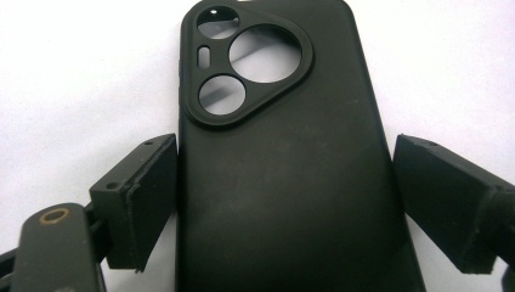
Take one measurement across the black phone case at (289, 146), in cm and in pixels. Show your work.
True size ≈ 7.0 cm
Edges: (180, 146), (386, 146)
Size in the image = 386 - 180 = 206 px
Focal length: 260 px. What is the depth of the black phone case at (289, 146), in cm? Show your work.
Depth = focal length · true size / size in the image = 260 · 7.0 / 206 = 8.8 cm
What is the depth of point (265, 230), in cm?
8.0
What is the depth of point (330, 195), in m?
0.083
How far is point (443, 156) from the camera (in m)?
0.070
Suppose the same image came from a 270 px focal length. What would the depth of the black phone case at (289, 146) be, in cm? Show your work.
Depth = focal length · true size / size in the image = 270 · 7.0 / 206 = 9.2 cm
